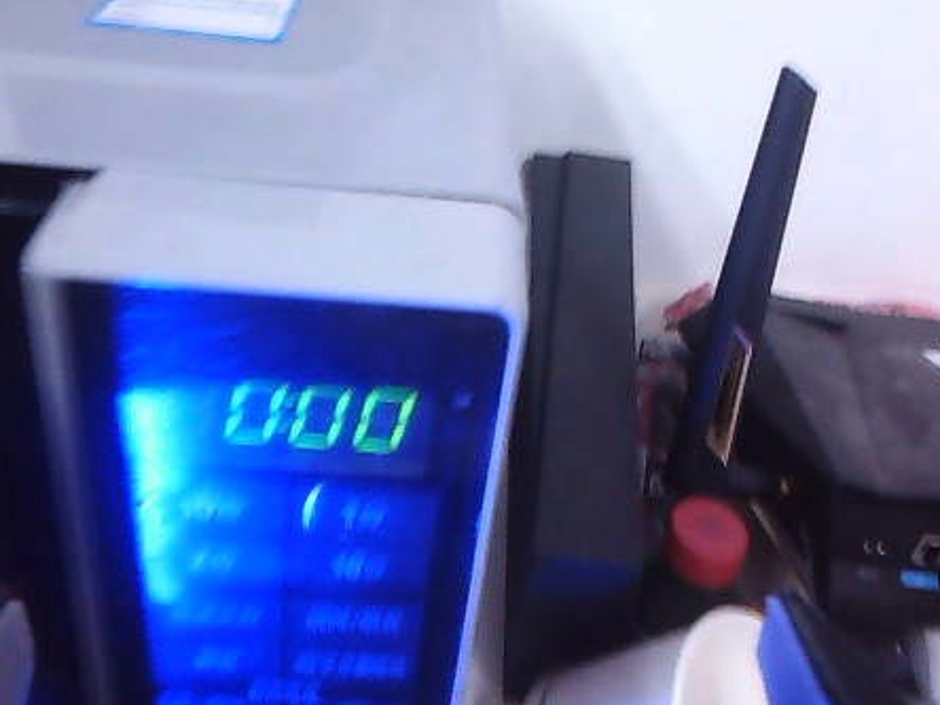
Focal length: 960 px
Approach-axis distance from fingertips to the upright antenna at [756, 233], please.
10.7 inches
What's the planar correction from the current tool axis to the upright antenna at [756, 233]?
4.5 inches right / 4.9 inches down
